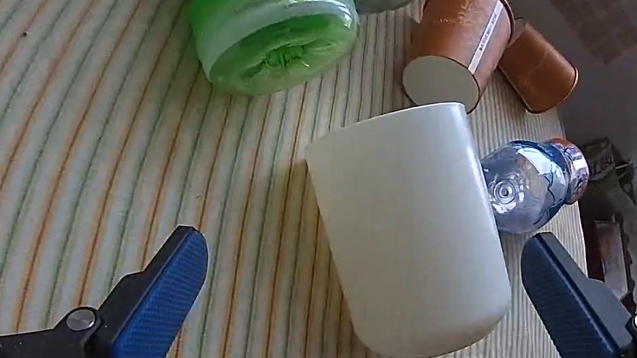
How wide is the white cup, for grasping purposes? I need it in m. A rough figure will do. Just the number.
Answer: 0.06
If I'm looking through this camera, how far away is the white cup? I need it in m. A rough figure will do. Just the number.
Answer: 0.15
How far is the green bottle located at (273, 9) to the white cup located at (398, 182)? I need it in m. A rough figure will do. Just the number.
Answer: 0.07
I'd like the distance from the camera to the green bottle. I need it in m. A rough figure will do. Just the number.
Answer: 0.13
